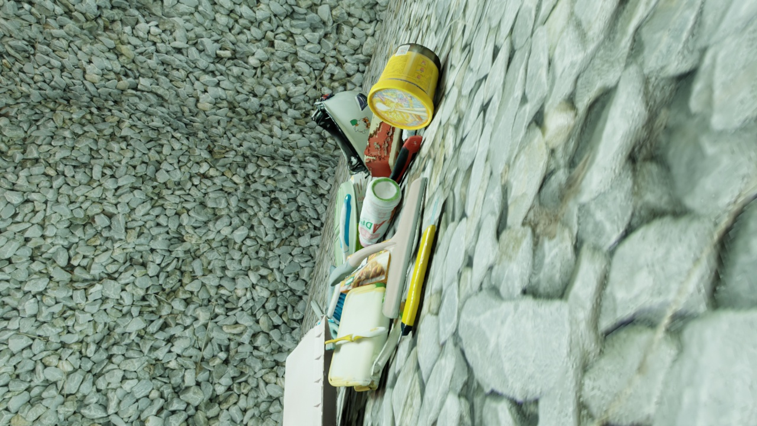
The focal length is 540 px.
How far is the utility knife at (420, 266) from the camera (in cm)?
73.0
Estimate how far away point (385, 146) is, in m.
1.08
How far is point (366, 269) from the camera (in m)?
0.96
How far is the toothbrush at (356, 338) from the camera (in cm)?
83.2
